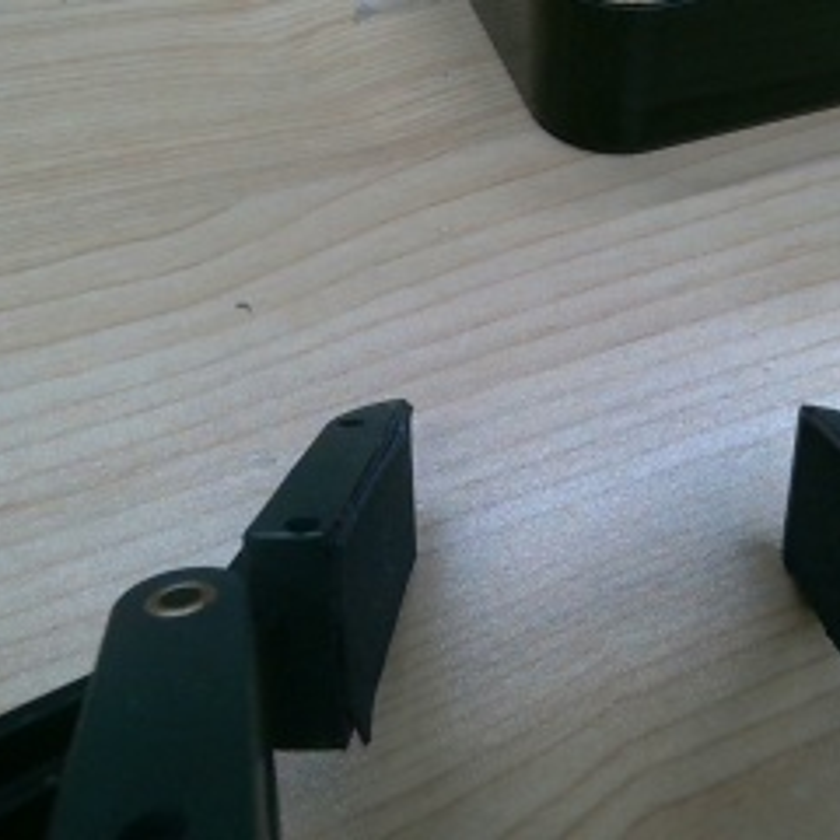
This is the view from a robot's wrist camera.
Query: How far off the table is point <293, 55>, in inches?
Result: Its height is 0.0 inches.
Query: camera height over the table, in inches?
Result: It's 4.0 inches up.
